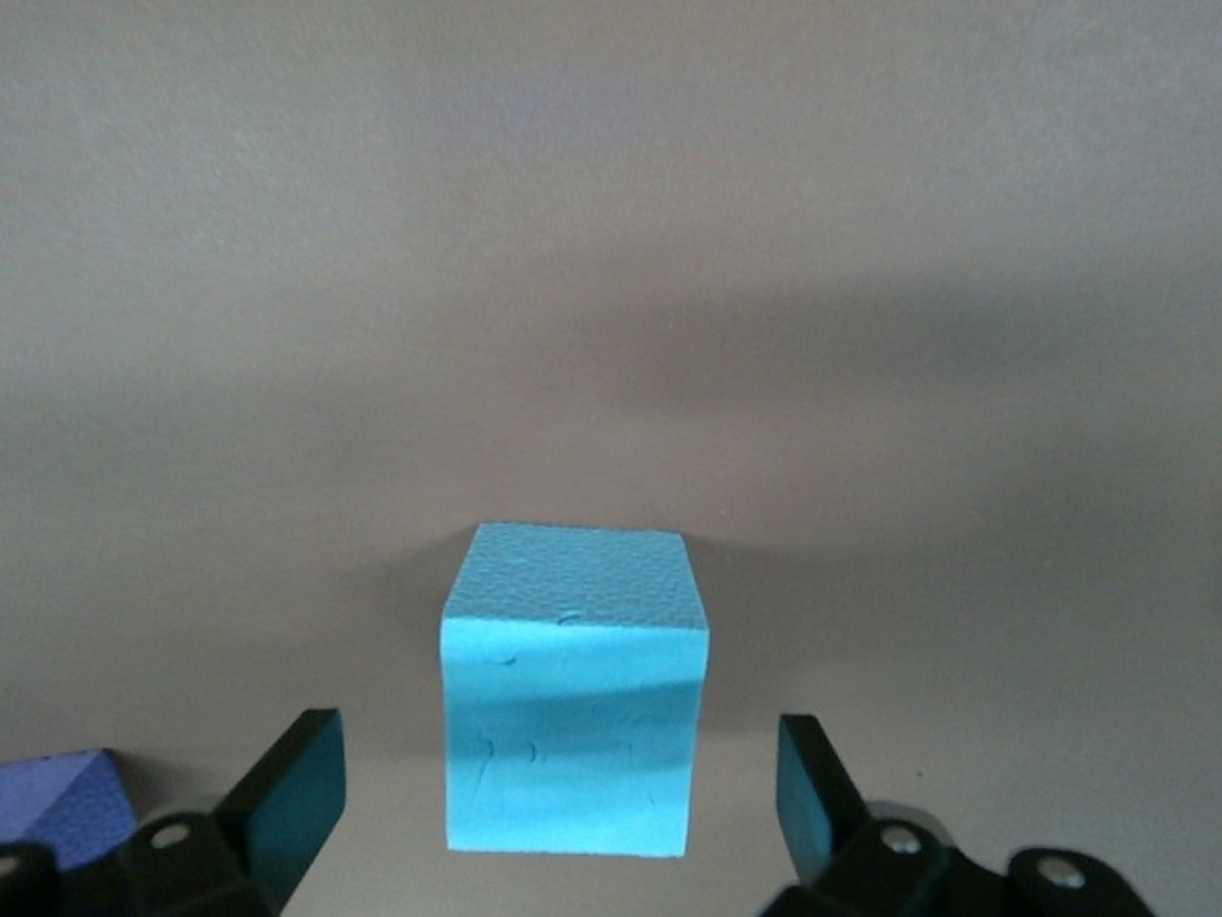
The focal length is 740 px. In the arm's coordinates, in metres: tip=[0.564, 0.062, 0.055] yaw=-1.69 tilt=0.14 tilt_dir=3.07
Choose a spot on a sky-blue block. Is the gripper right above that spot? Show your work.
Sky-blue block: pixel (575, 629)
Going straight down, the gripper lands at: (567, 720)
Offset right in the image ≈ 0.002 m
Offset up in the image ≈ 0.023 m
Image right, in the arm's axes = (cos(yaw), sin(yaw)) = (cos(-1.69), sin(-1.69)) = (-0.119, -0.993)
Image up, in the arm's axes = (-sin(yaw), cos(yaw)) = (0.993, -0.119)
Move = offset right × image right + offset up × image up = 0.002 × (-0.119, -0.993) + 0.023 × (0.993, -0.119) = (0.023, -0.005) m
New position = tip + move = (0.564, 0.062) + (0.023, -0.005) = (0.587, 0.057) m
Length of the move = √(0.023² + (-0.005)²) = 0.024 m
Lined up (within 0.02 m)? 0.024 ≥ 0.02, so no
